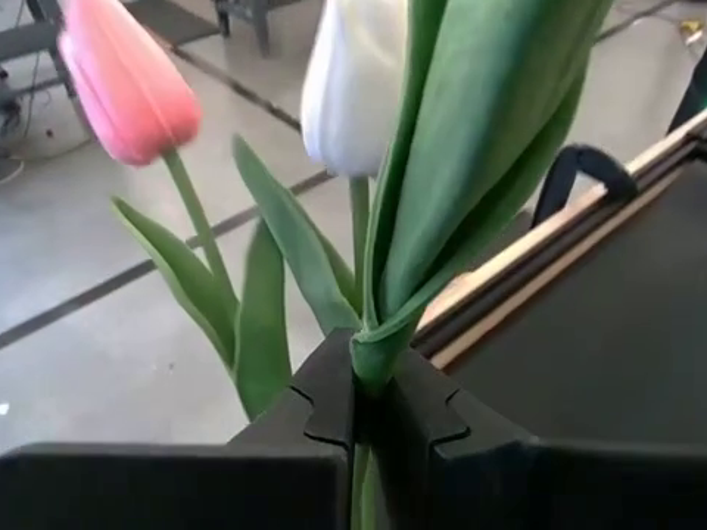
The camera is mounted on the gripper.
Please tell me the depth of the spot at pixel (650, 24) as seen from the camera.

3.27 m.

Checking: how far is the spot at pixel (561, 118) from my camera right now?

0.08 m.

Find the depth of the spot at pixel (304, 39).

3.57 m.

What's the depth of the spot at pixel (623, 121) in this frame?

2.43 m.

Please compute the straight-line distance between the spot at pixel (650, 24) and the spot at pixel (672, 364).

3.72 m.

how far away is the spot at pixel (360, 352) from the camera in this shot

0.09 m.

